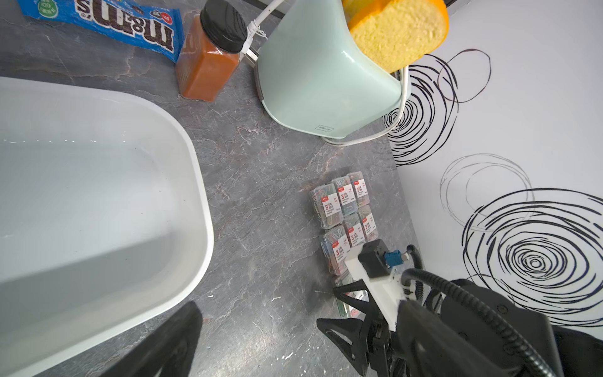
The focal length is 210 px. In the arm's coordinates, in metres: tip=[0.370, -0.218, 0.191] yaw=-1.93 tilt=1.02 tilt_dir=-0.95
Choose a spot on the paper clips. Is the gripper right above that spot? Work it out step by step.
Paper clips: pixel (346, 195)
Spot straight below the gripper: (185, 284)
Gap right in the picture ≈ 0.259 m
Gap up in the picture ≈ 0.137 m
Picture right, in the arm's axes = (cos(yaw), sin(yaw)) = (cos(-1.93), sin(-1.93)) = (-0.352, -0.936)
Picture up, in the arm's axes = (-sin(yaw), cos(yaw)) = (0.936, -0.352)
Move = gap right × picture right + gap up × picture up = 0.259 × (-0.352, -0.936) + 0.137 × (0.936, -0.352) = (0.037, -0.291) m
Goal = tip + move = (0.370, -0.218) + (0.037, -0.291) = (0.407, -0.509) m
Distance to move = √(0.037² + (-0.291)²) = 0.293 m
Lined up (within 0.02 m)? 0.293 ≥ 0.02, so no
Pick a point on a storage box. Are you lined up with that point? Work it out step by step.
Storage box: pixel (205, 212)
Spot straight below the gripper: (185, 284)
Gap right in the picture ≈ -0.010 m (measured parallel to the ground, though from here the point appears right of the landing spot)
Gap up in the picture ≈ 0.060 m
Picture right, in the arm's axes = (cos(yaw), sin(yaw)) = (cos(-1.93), sin(-1.93)) = (-0.352, -0.936)
Picture up, in the arm's axes = (-sin(yaw), cos(yaw)) = (0.936, -0.352)
Move = gap right × picture right + gap up × picture up = -0.010 × (-0.352, -0.936) + 0.060 × (0.936, -0.352) = (0.060, -0.012) m
Goal = tip + move = (0.370, -0.218) + (0.060, -0.012) = (0.430, -0.230) m
Distance to move = √(0.060² + (-0.012)²) = 0.061 m
Lined up (within 0.02 m)? 0.061 ≥ 0.02, so no
